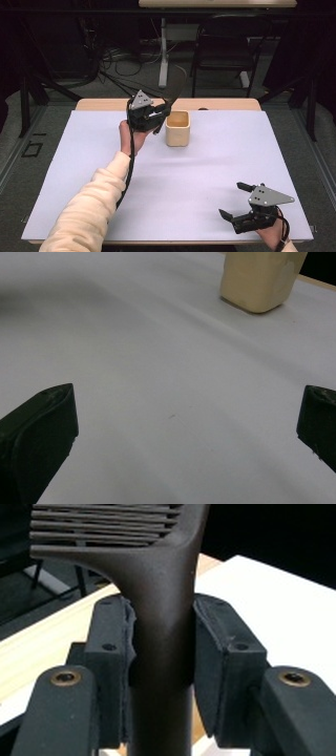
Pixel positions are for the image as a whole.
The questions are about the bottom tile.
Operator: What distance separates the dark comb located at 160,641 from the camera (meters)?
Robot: approx. 0.101 meters
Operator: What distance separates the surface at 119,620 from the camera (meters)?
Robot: approx. 0.091 meters
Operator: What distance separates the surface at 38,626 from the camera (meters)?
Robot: approx. 0.419 meters
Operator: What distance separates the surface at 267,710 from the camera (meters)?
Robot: approx. 0.074 meters
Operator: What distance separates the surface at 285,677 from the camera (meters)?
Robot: approx. 0.077 meters
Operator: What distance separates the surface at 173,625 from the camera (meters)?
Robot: approx. 0.102 meters
